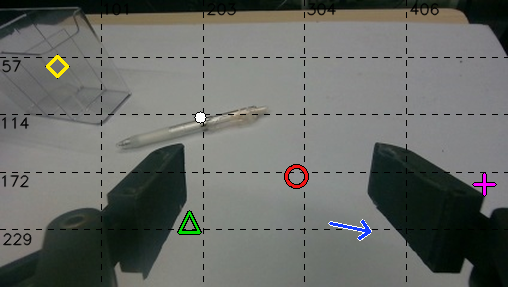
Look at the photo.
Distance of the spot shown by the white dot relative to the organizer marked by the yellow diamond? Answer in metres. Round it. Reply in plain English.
Looks like 0.14 m.

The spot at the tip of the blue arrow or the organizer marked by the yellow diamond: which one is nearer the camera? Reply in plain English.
Closer: the spot at the tip of the blue arrow

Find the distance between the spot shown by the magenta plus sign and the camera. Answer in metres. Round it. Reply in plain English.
Its depth is about 0.18 m.

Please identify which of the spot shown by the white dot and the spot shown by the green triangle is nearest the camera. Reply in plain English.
It looks like the spot shown by the green triangle is nearer.

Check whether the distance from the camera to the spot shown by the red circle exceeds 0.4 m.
No

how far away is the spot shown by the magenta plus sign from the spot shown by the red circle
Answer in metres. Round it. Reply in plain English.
Looks like 0.13 m.

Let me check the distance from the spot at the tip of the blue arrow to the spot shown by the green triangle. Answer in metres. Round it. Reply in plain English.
Somewhere around 0.12 m.

